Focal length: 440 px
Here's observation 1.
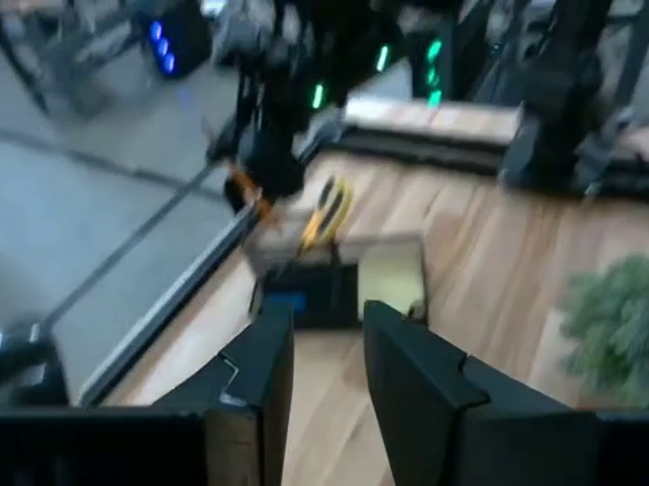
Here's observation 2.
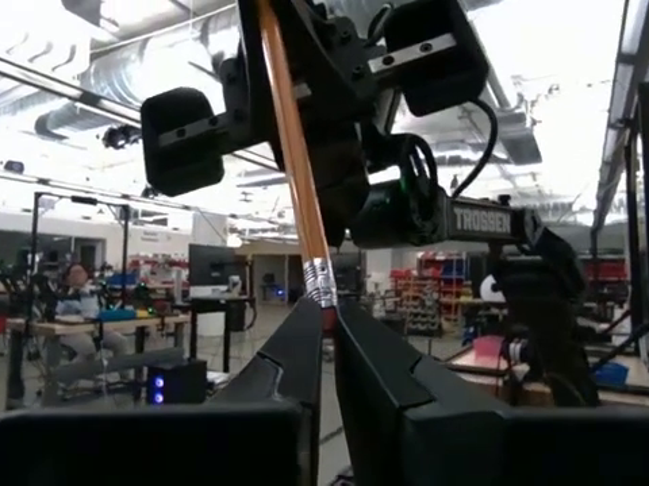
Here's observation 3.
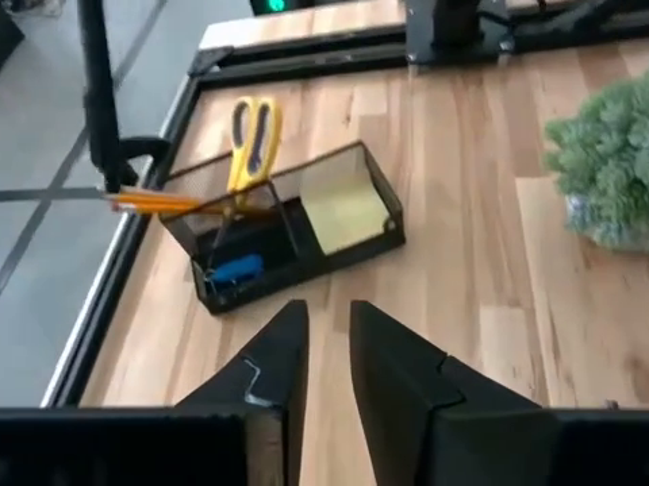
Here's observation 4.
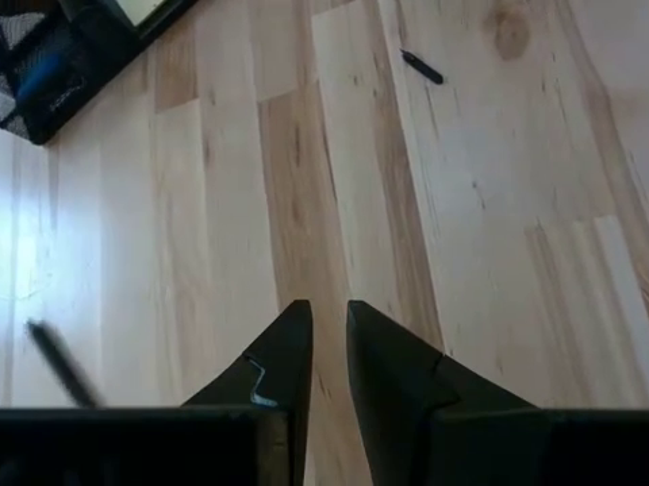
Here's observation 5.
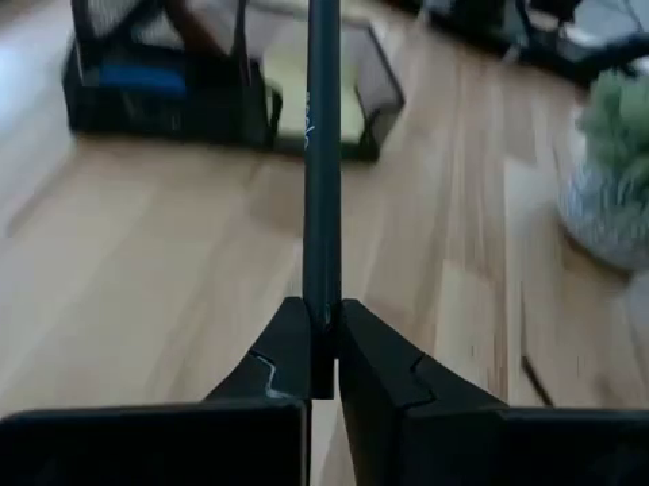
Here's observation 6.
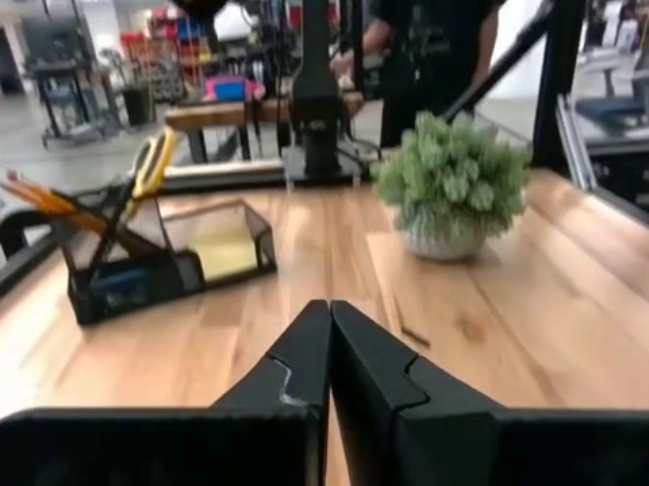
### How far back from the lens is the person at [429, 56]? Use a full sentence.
The person at [429, 56] has a depth from the camera of 1528 millimeters.

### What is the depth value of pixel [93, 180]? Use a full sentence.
From where the picture was taken, pixel [93, 180] is about 3553 millimeters away.

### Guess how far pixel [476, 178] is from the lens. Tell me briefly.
In camera coordinates, pixel [476, 178] has a depth of 398 millimeters.

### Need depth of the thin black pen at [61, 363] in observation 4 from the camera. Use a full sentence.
The thin black pen at [61, 363] in observation 4 sits 295 millimeters from the camera.

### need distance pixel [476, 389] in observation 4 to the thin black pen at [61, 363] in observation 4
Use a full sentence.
Measured point to point, pixel [476, 389] in observation 4 and the thin black pen at [61, 363] in observation 4 are 317 millimeters apart.

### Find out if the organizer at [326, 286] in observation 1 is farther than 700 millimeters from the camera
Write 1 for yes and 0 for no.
0

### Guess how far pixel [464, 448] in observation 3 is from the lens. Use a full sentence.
Relative to the camera, pixel [464, 448] in observation 3 sits at a depth of 52 millimeters.

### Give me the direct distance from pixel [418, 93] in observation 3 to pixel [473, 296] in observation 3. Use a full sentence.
In the real scene, pixel [418, 93] in observation 3 and pixel [473, 296] in observation 3 are separated by 283 millimeters, point to point.

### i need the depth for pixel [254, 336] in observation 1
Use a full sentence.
Seen from the camera, pixel [254, 336] in observation 1 lies at a depth of 82 millimeters.

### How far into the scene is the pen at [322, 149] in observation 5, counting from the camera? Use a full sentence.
From where the picture was taken, the pen at [322, 149] in observation 5 is about 113 millimeters away.

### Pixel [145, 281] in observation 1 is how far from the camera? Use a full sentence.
From the lens, pixel [145, 281] in observation 1 is about 1826 millimeters away.

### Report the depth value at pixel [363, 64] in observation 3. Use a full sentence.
The camera sees pixel [363, 64] in observation 3 at a depth of 593 millimeters.

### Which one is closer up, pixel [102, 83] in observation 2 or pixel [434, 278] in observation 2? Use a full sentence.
Between pixel [102, 83] in observation 2 and pixel [434, 278] in observation 2, the one closer to the camera is pixel [102, 83] in observation 2.

